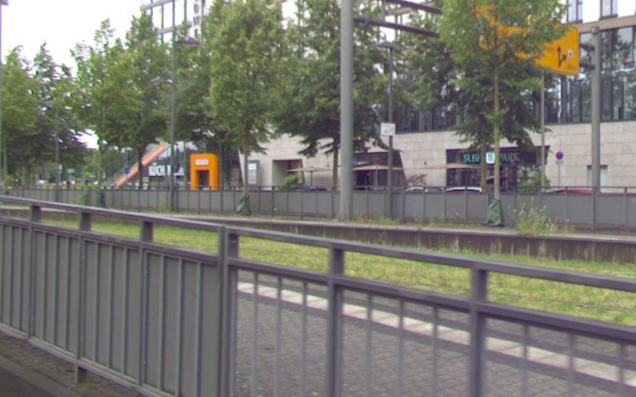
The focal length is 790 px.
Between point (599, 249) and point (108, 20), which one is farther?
point (108, 20)

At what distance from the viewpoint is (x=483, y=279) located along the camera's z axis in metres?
10.5

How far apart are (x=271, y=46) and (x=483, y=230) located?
988cm

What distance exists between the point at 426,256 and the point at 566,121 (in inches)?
1275

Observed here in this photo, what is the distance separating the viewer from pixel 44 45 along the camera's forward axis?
71465 millimetres

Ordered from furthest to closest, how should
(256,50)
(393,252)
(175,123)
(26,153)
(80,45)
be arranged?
(26,153) → (175,123) → (80,45) → (256,50) → (393,252)

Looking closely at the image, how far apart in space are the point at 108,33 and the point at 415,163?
25831 millimetres

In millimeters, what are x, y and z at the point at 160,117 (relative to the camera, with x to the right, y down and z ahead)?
(-8867, -4572, 47741)

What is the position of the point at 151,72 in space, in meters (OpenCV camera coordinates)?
(-10.56, -8.04, 53.51)

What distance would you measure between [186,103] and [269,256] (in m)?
35.0

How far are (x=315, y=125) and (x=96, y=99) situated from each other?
30.7 ft

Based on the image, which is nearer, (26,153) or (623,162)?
(623,162)

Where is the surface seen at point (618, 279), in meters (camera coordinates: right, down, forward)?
(4.03, 1.07, 10.13)

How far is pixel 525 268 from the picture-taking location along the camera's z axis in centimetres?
1184

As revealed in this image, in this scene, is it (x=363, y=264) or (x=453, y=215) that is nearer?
(x=363, y=264)

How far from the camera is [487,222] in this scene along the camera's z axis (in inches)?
710

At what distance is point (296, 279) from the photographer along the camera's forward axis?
11.2m

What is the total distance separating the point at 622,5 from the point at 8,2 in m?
40.6

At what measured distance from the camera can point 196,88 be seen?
148 ft

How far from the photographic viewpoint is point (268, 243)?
18422 millimetres

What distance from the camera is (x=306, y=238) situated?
18.4 meters

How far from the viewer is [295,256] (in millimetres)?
14616

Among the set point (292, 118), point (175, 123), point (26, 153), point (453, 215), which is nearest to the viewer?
point (453, 215)
